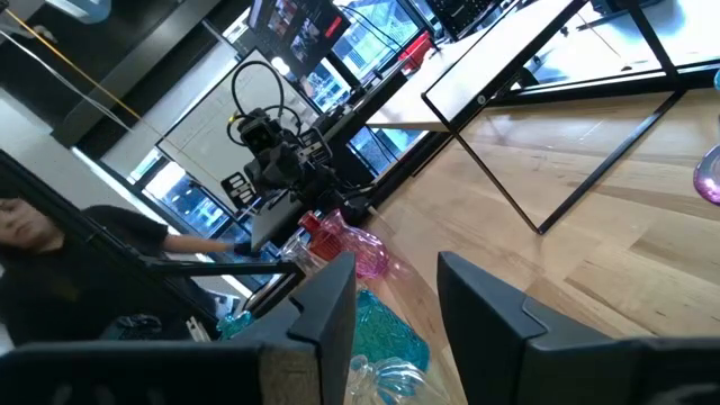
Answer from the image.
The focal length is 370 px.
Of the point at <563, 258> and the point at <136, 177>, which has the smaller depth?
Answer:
point at <563, 258>
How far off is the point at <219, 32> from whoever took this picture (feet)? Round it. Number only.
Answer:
11
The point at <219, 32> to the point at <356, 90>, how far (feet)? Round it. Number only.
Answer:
9
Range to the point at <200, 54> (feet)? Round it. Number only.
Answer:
11
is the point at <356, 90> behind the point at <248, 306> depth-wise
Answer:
Yes
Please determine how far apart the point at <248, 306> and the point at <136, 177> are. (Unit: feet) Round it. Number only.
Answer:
10
